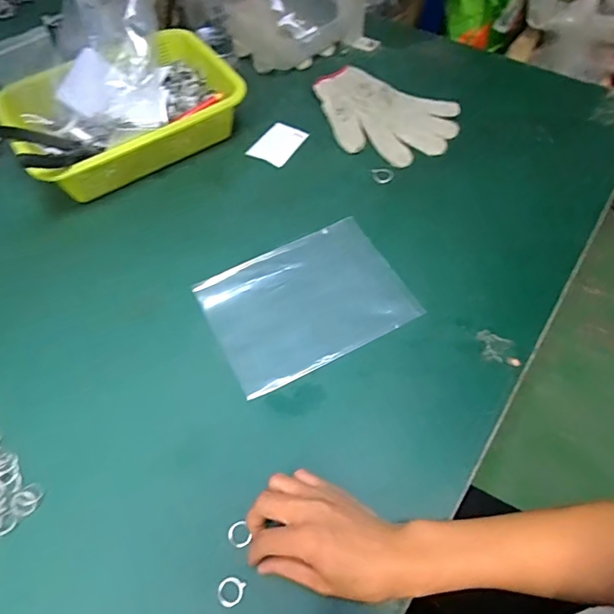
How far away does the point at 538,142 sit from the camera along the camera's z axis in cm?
60.3

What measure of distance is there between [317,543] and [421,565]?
0.238 ft

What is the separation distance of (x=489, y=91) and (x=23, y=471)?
0.743 meters

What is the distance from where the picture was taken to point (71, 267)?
1.789 ft

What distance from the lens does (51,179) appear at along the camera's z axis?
51.7 centimetres

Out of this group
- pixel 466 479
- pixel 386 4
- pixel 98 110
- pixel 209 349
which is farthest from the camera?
pixel 386 4

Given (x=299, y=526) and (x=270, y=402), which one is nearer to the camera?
(x=299, y=526)

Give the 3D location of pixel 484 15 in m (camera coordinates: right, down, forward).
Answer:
(0.579, -0.950, 1.544)

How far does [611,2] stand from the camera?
1.577 metres

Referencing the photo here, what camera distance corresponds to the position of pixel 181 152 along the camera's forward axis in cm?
59.9

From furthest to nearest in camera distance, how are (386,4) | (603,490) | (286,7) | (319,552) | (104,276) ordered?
(386,4) > (603,490) > (286,7) > (104,276) > (319,552)

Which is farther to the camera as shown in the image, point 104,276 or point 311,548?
point 104,276

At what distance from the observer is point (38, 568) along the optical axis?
0.377 meters

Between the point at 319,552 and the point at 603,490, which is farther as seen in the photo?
the point at 603,490

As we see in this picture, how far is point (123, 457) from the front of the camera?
0.434 meters

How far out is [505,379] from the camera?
0.451 m

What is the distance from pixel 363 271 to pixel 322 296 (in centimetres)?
5.2

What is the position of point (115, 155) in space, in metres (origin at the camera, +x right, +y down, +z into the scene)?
(-0.214, -0.170, 0.529)

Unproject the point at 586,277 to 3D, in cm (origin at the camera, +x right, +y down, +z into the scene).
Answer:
(82.3, -8.6, 139.6)

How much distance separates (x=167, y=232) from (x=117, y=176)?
89mm

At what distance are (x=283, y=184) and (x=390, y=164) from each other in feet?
0.460

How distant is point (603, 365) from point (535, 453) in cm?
37.1

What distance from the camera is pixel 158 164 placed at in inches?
23.23
